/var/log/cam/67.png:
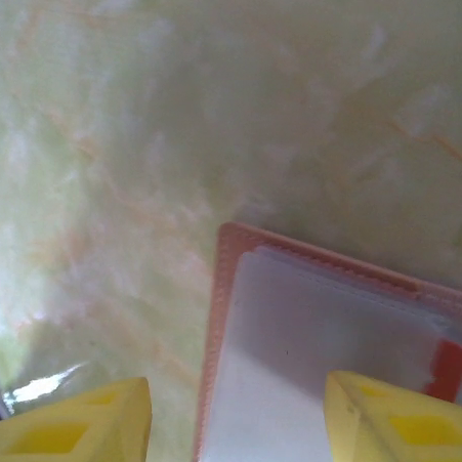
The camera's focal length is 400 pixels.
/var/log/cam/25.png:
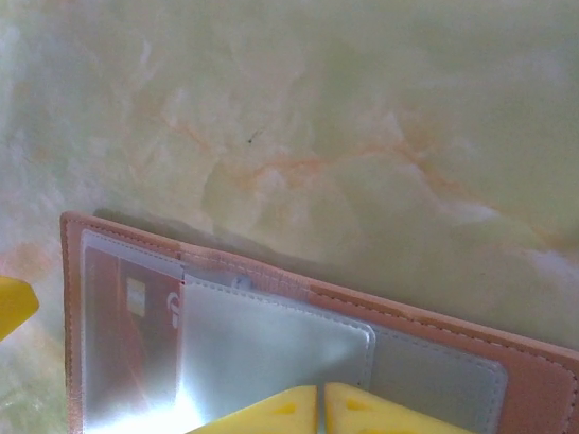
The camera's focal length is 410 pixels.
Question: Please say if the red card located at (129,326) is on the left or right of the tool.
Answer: Left

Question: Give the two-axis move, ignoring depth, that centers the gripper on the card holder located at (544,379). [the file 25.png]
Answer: Right 4.2 cm, then up 1.6 cm

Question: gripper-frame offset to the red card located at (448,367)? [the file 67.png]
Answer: Right 4.7 cm, then up 0.9 cm, then back 0.2 cm

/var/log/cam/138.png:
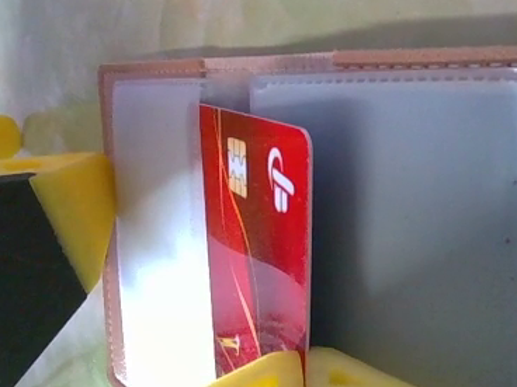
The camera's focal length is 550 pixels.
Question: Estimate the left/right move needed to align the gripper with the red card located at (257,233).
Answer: Left 0.9 cm

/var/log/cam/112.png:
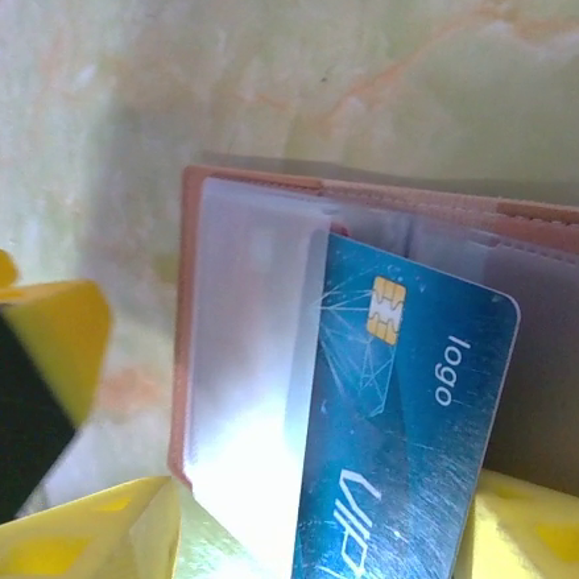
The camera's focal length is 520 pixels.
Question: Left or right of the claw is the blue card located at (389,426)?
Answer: Right

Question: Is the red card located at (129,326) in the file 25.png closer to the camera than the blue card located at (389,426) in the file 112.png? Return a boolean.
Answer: False

